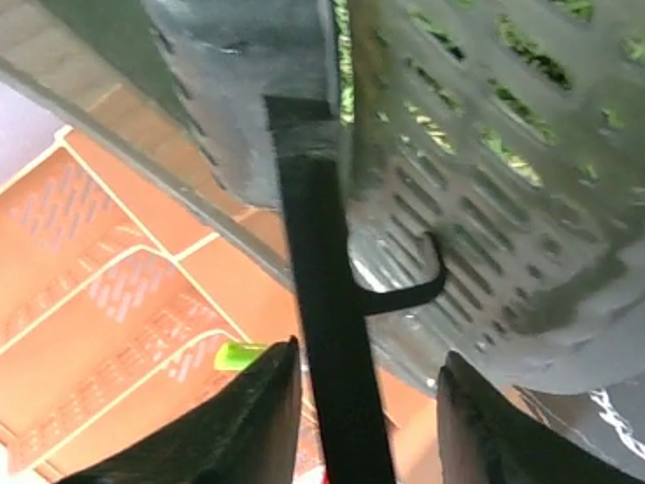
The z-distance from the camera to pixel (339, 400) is 4 inches.
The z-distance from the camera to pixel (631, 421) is 12 inches.
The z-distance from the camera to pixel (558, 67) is 3 inches.
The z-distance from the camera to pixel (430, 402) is 16 inches.
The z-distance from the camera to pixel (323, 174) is 5 inches.
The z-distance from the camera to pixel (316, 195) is 5 inches.
